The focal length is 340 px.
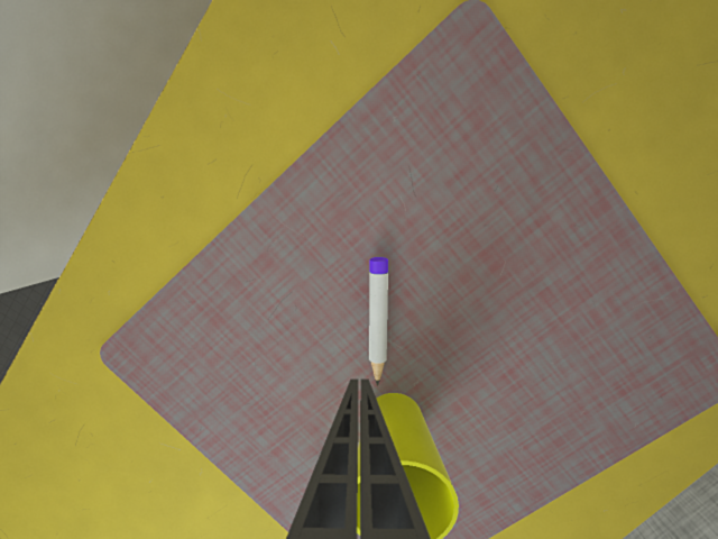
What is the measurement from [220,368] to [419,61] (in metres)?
0.31

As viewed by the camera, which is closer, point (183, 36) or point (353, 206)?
point (353, 206)

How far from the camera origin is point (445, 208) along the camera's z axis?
0.901ft

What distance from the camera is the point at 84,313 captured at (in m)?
0.31

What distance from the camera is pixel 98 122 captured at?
0.57 m

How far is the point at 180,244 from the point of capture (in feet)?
0.96

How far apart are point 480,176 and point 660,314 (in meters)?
0.20

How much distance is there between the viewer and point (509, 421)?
31.8 centimetres

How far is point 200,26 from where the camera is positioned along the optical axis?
0.828 ft

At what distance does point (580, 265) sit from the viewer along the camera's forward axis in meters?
0.28

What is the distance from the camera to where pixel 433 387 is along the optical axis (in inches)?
12.31

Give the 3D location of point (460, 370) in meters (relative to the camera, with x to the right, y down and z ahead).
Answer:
(0.093, 0.092, 0.307)

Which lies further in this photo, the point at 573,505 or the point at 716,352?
the point at 573,505

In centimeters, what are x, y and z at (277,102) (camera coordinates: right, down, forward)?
(-6.4, -13.0, 26.3)

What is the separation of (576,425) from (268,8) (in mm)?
440

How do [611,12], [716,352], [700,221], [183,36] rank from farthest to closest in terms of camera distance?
[183,36]
[716,352]
[700,221]
[611,12]

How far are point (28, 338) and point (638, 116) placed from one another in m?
0.56
